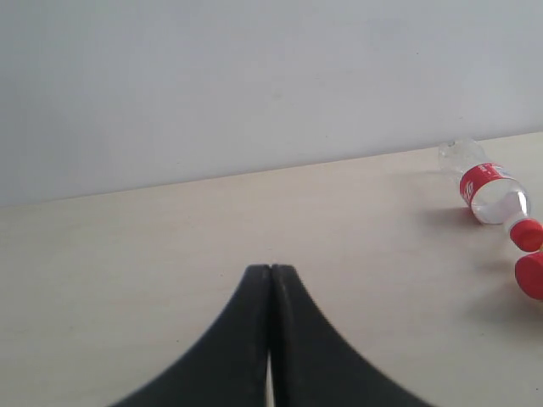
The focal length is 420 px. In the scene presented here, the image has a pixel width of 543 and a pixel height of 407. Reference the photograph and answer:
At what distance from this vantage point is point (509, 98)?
73.5cm

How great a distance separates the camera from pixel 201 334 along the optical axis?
38.6 centimetres

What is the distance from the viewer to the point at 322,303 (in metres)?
0.410

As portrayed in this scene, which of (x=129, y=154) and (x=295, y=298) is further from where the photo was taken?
(x=129, y=154)

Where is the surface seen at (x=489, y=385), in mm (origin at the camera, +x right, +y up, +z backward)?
(166, -152, -320)

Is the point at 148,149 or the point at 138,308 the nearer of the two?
the point at 138,308

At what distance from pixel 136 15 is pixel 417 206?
0.459m

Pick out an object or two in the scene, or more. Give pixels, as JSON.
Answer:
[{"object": "small clear bottle", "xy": [489, 186]}]

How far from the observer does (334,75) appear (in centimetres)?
66.0

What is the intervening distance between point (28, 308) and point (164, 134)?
0.313m

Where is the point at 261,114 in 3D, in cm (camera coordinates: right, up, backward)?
(-1.3, 11.4, -67.0)

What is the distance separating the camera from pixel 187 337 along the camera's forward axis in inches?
15.17

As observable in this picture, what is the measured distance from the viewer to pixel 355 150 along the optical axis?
733mm

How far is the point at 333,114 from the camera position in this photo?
69.1cm

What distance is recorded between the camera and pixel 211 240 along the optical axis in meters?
0.527

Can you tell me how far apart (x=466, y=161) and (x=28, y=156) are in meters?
0.642

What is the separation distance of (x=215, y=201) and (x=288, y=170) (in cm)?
14.5

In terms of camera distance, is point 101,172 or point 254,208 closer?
point 254,208
